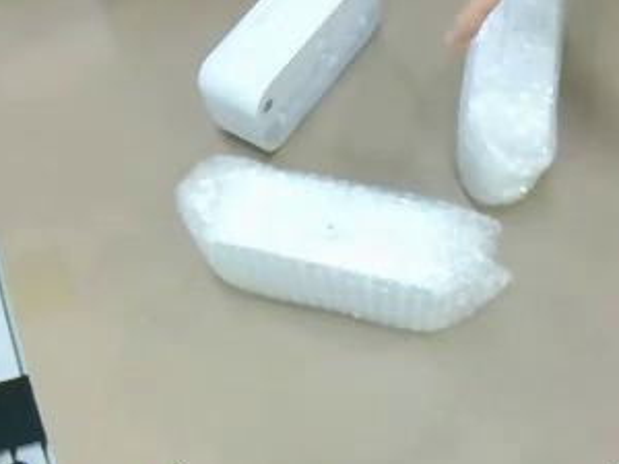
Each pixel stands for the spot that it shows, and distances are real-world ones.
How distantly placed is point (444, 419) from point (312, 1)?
271mm

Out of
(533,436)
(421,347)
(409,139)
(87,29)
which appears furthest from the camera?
(87,29)

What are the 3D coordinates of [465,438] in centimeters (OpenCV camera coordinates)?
(8.9, 11.8, 40.9)

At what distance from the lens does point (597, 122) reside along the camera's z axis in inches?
18.98

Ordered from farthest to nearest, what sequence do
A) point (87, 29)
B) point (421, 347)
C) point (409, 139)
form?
point (87, 29), point (409, 139), point (421, 347)

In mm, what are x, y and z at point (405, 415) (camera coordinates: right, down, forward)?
(55, 106, 419)

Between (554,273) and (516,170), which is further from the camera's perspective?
(554,273)

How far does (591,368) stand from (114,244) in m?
0.315

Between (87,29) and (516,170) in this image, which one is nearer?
(516,170)

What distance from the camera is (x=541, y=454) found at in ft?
1.309

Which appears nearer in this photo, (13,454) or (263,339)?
(263,339)

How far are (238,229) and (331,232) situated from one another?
0.160ft

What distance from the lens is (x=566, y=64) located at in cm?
50.4

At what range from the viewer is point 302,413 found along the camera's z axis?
42.8 centimetres

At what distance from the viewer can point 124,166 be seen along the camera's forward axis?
0.514 meters

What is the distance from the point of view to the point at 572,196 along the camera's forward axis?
0.462 metres

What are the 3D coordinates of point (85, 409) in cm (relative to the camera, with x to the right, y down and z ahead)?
(-14.1, 10.9, 44.4)

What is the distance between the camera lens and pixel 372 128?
0.500 m

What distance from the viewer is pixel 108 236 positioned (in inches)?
19.39

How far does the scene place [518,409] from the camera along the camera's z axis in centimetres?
41.2

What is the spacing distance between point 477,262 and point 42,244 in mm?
298

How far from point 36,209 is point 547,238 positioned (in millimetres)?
349

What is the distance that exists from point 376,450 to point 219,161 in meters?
0.186
